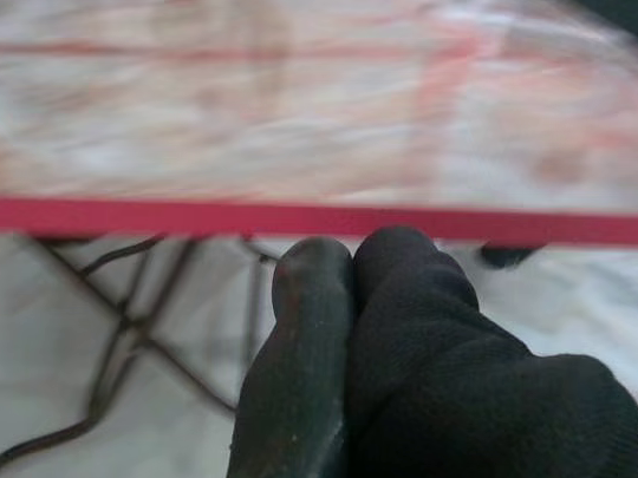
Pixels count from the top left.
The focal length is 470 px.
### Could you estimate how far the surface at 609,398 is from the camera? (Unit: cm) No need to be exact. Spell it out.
six centimetres

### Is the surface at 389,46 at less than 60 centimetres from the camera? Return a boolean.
true

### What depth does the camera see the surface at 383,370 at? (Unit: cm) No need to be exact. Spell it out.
six centimetres

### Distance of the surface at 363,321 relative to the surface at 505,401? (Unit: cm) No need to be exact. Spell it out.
two centimetres

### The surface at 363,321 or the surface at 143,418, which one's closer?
the surface at 363,321

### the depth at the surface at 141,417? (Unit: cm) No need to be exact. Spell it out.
eighty-seven centimetres

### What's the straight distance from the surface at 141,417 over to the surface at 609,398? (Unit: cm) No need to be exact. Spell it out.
ninety-four centimetres

